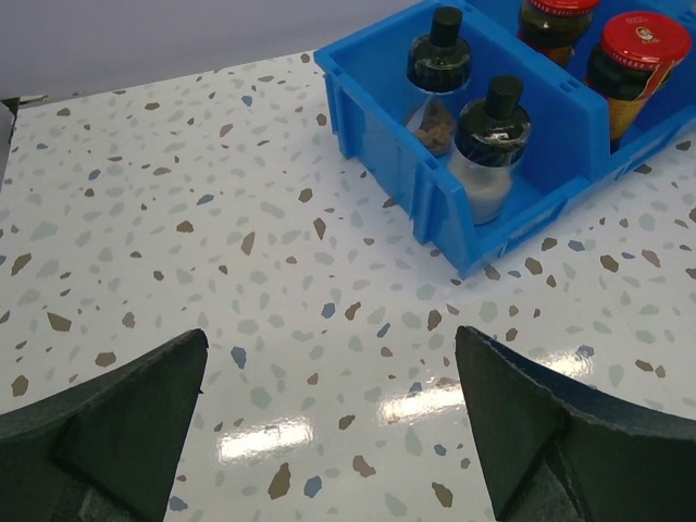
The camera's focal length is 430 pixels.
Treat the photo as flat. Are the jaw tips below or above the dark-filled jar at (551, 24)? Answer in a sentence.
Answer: The jaw tips appear below the dark-filled jar at (551, 24) in the photo.
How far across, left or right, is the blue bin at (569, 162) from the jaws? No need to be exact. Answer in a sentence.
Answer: In the left-right direction, the blue bin is displaced from the claw by 20 cm to the right.
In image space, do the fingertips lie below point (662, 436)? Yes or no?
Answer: No.
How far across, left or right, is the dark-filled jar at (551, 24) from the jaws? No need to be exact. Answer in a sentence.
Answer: In the left-right direction, the dark-filled jar at (551, 24) is displaced from the claw by 19 cm to the right.
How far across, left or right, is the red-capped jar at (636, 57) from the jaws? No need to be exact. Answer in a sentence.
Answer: In the left-right direction, the red-capped jar at (636, 57) is displaced from the claw by 23 cm to the right.
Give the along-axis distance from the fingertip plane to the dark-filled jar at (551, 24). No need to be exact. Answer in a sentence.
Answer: For the fingertips to be even with the dark-filled jar at (551, 24), the arm must advance 33 cm.
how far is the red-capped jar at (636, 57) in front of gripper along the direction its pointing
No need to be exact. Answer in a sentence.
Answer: Looking down the gripper's axis, the fingertips are behind the red-capped jar at (636, 57) by 26 cm.
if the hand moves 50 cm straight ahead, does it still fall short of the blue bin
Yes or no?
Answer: no
